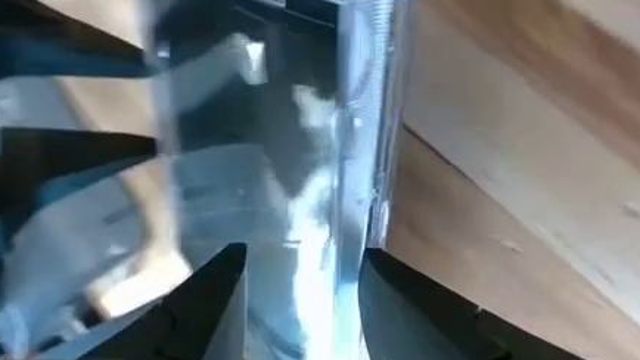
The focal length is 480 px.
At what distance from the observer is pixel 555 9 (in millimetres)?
104

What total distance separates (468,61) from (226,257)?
75 millimetres

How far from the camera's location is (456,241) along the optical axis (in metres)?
0.144

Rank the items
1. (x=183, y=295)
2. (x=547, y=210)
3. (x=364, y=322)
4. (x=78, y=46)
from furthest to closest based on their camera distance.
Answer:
(x=78, y=46) > (x=547, y=210) > (x=364, y=322) > (x=183, y=295)

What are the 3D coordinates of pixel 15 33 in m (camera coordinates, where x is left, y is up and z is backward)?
(0.092, 0.045, -0.135)

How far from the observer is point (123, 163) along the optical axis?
19.0 cm

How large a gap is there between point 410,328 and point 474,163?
0.216 ft

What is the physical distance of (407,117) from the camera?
139mm

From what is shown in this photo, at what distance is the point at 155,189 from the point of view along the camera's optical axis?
9.19 inches

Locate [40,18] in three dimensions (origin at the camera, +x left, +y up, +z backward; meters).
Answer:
(0.087, 0.050, -0.140)

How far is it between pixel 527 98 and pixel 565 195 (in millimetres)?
24

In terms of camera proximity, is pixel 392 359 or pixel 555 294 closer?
pixel 392 359

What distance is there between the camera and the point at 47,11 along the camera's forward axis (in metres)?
0.142

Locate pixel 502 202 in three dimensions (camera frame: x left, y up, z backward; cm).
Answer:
(-4.7, -0.6, -12.9)

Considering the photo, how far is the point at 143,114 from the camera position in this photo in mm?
218

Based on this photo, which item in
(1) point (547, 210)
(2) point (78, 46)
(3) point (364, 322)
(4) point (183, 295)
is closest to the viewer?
(4) point (183, 295)

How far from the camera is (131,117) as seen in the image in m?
0.226

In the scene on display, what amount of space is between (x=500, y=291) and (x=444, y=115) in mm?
52

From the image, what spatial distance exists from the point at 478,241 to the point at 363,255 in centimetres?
5.1

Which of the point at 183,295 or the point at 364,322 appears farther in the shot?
the point at 364,322

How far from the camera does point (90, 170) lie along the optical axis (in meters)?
0.179
